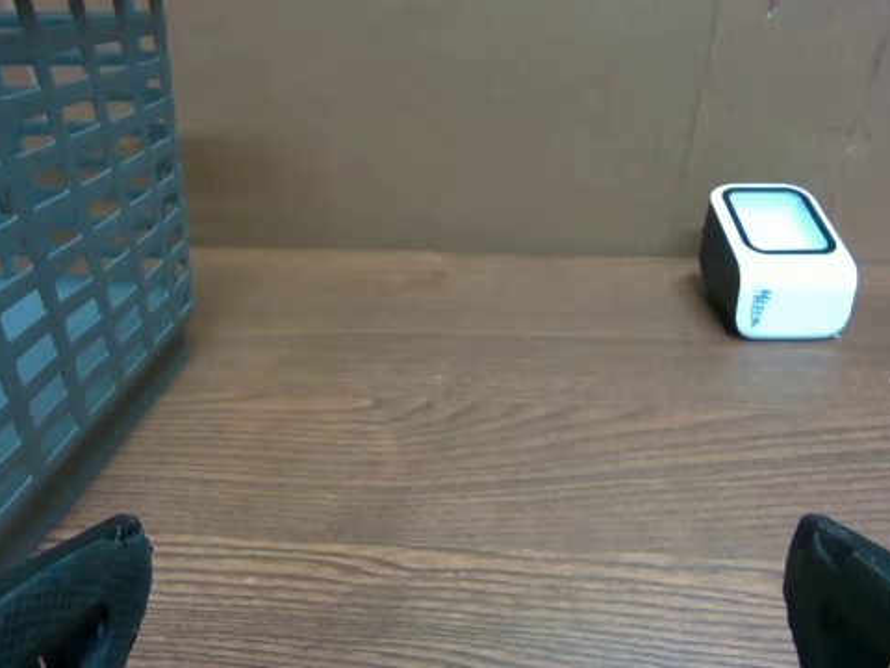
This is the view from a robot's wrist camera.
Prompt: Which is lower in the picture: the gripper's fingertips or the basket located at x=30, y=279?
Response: The gripper's fingertips.

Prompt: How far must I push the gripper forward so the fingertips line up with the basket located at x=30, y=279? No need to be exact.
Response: 0.17 metres forward.

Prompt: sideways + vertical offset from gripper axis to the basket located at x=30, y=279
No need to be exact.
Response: 0.19 metres left, 0.02 metres down.

